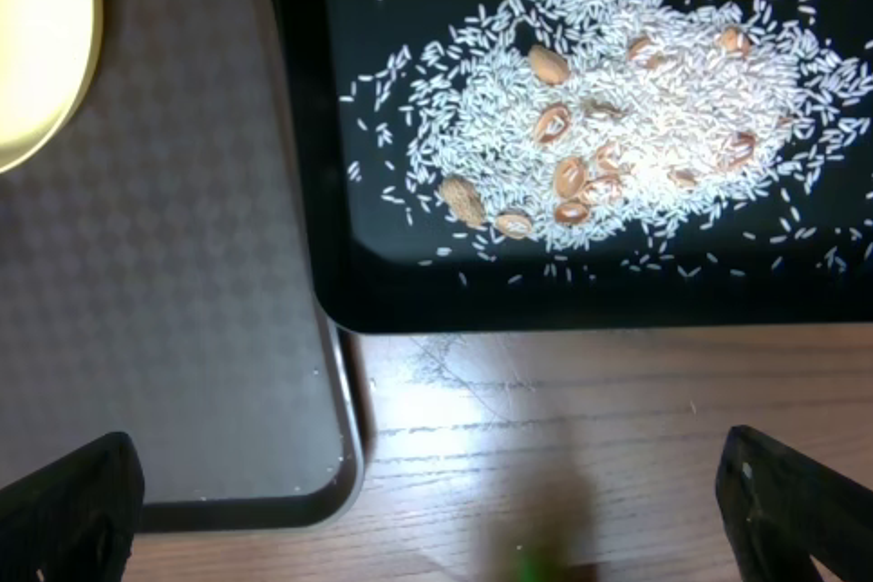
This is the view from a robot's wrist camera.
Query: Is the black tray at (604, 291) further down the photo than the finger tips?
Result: No
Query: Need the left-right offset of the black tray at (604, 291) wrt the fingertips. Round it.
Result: Right: 9 cm
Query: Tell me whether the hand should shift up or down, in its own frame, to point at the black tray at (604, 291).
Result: Down
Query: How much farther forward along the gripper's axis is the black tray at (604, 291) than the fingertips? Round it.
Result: About 18 cm
